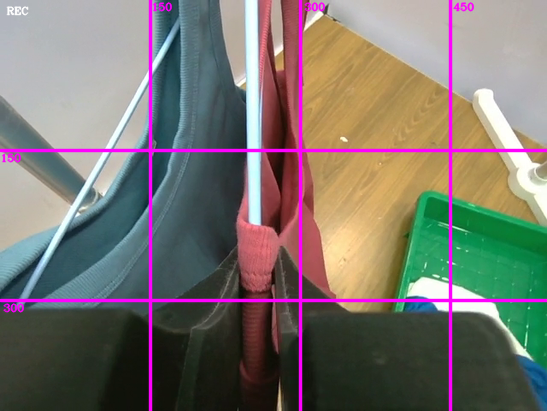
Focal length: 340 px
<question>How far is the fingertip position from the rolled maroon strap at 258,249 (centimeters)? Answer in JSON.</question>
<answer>{"answer_cm": 3.6}</answer>
